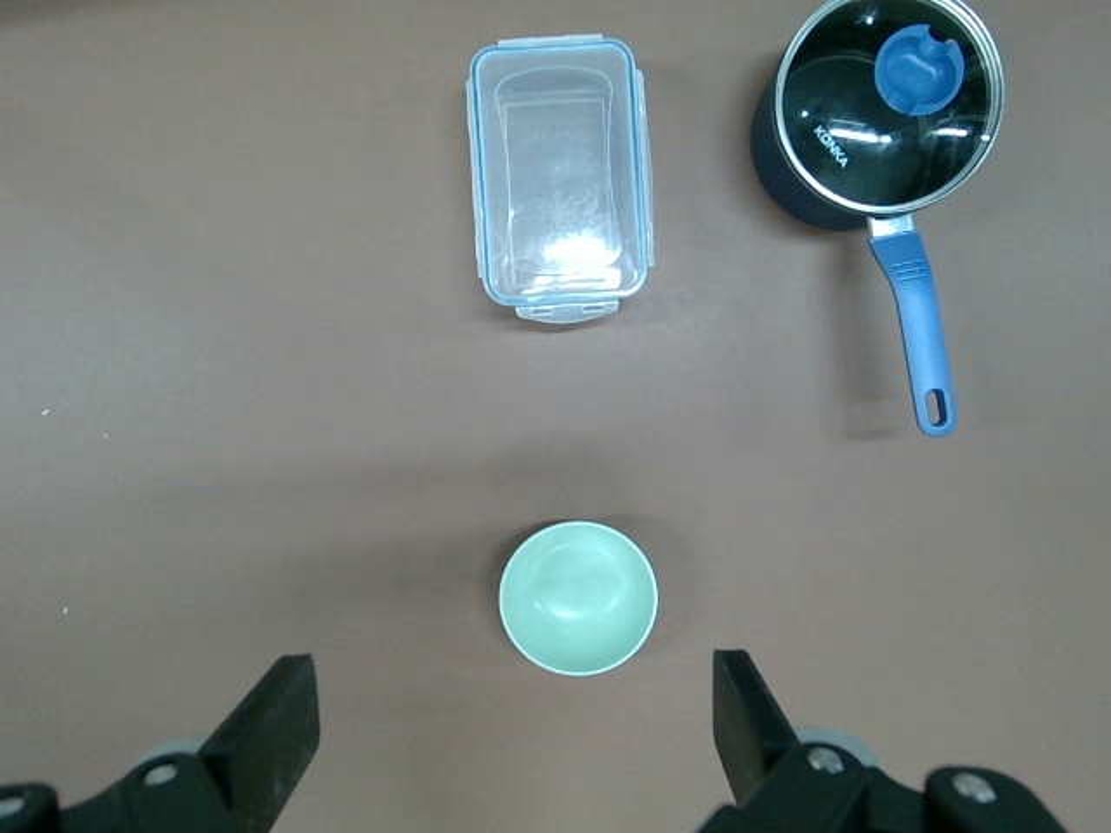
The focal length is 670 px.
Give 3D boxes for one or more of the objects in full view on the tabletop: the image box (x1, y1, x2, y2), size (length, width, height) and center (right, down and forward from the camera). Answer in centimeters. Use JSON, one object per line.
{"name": "clear plastic food container", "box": [467, 35, 654, 325], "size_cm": [22.0, 14.1, 6.2], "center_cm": [0.5, -19.1, 55.9]}
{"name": "mint green bowl", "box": [500, 521, 658, 677], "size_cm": [13.4, 13.2, 3.1], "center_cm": [2.1, 16.0, 60.2]}

